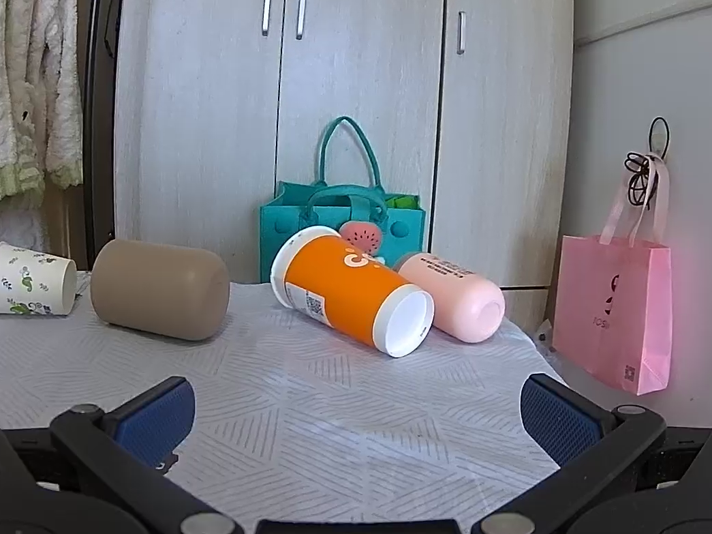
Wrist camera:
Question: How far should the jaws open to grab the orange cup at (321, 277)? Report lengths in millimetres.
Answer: roughly 69 mm

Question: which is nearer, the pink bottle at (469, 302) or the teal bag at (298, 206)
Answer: the pink bottle

